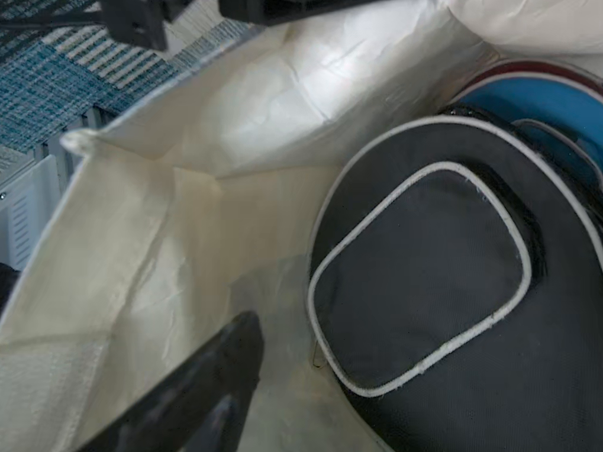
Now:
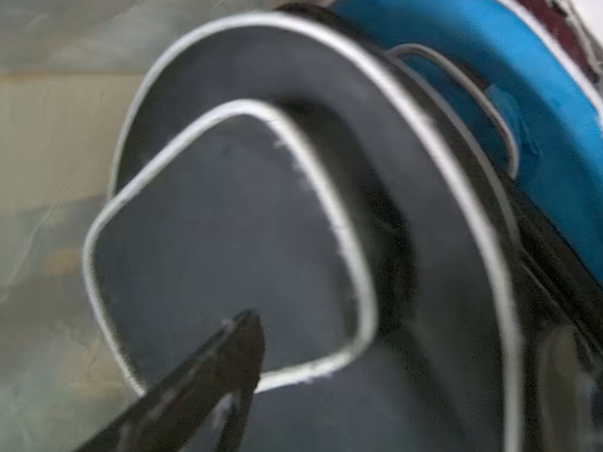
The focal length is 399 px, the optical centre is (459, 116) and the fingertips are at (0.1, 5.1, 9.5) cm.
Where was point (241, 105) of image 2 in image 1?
[438, 164]
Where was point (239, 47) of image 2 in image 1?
[419, 136]
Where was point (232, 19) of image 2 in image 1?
[415, 122]
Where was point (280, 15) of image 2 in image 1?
[445, 115]
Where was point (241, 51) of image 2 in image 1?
[420, 138]
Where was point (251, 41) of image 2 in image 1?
[427, 131]
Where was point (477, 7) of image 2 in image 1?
[561, 92]
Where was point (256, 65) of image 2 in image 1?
[430, 144]
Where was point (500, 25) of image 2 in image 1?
[578, 101]
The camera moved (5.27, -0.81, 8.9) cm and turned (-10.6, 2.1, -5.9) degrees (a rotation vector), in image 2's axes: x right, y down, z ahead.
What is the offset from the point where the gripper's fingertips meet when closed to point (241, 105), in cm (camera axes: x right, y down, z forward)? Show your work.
Match in image 1: (438, 164)
Lens distortion: small
Without the rotation = (438, 164) rotated by (10.6, -2.1, 5.9) degrees = (422, 87)
Parallax in x = 422 − 241 = 181 px
Pixels from centre = 422 − 459 = -37 px
Depth = (focal length × move right − pixels from centre × move ahead) ÷ parallax = (399 × 5.27 − (-37) × 8.9) ÷ 181 = (2102.73 − (-329.3)) ÷ 181 = 2432.03 ÷ 181 = 13.4 cm
Right of the camera = (x − centre x) × depth ÷ focal length = (241 − 459) × 13.4 ÷ 399 = -7.3 cm
Down from the camera = (y − centre y) × depth ÷ focal length = (105 − 116) × 13.4 ÷ 399 = -0.4 cm
Offset = (right, down, depth) − fingertips = (-7.3, -0.4, 13.4) − (0.1, 5.1, 9.5) = (-7.4, -5.5, 3.9) cm
Between the fingers? no
